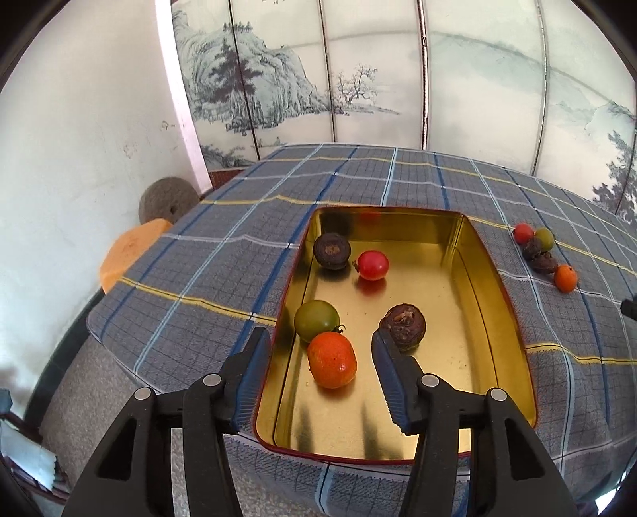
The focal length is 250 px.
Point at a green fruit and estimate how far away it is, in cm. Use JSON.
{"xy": [315, 318], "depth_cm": 18.2}
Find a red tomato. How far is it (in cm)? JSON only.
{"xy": [372, 264], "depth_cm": 23.0}
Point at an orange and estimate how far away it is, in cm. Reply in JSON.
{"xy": [330, 352], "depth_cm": 15.4}
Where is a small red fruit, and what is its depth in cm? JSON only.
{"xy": [522, 232], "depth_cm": 25.1}
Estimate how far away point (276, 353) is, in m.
0.16
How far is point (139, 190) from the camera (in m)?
1.18
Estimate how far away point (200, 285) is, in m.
0.27
